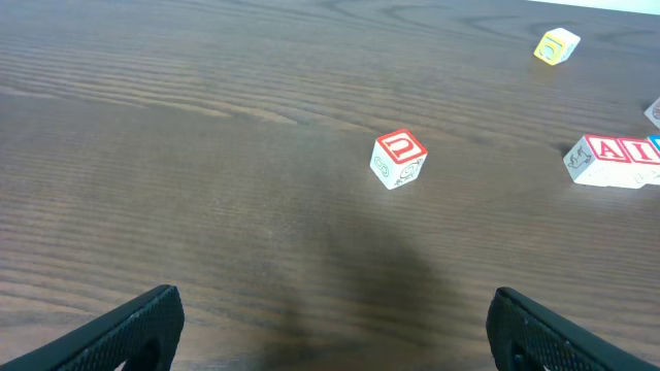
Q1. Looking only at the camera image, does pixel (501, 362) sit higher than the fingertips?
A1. No.

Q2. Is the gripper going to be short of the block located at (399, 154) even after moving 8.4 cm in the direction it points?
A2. Yes.

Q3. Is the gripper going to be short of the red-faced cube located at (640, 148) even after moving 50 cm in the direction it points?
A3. No.

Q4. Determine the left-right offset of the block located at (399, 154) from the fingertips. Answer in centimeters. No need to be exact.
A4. It comes to 5 cm right.

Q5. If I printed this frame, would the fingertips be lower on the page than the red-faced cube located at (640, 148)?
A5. Yes.

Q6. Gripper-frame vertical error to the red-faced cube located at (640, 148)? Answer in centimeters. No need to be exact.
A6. The gripper should go 2 cm down.

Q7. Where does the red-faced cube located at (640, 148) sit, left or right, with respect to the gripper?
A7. Right, that's it.

